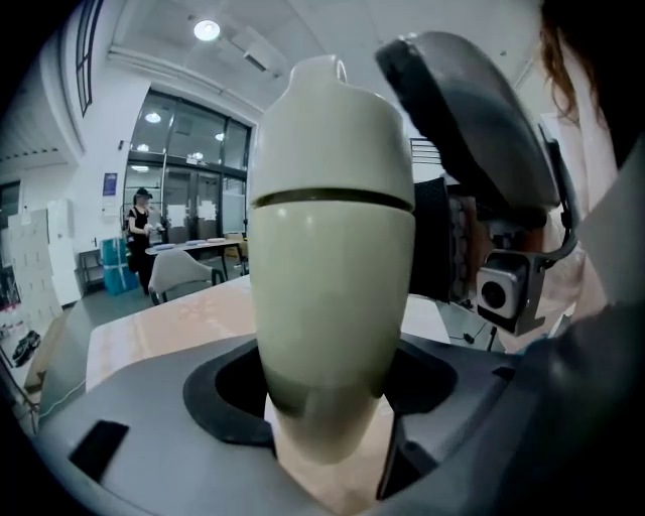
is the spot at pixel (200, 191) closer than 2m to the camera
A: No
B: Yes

A

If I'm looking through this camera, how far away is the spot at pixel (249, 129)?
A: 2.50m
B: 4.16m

B

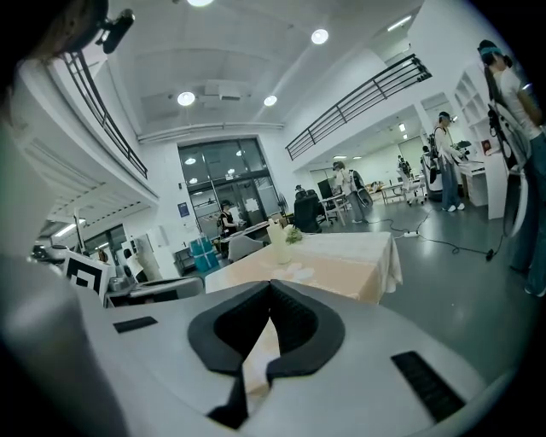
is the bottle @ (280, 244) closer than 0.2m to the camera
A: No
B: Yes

A

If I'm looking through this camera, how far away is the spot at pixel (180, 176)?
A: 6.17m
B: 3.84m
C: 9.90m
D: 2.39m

B

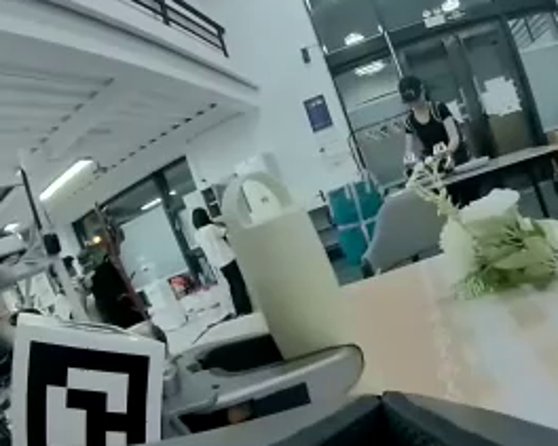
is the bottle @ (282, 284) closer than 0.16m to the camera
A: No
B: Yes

A

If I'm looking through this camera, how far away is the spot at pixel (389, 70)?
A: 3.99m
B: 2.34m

A

